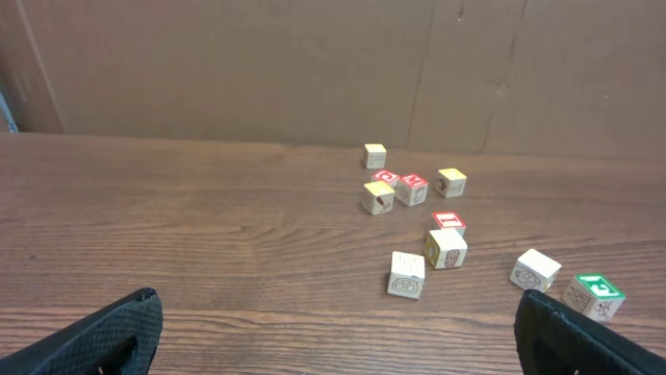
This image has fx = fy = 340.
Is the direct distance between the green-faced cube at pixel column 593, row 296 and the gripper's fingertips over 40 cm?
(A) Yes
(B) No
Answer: B
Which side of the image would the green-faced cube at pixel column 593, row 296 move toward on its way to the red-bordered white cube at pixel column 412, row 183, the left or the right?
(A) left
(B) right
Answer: A
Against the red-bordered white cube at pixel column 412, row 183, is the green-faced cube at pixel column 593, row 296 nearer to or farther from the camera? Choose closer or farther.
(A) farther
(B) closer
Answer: B
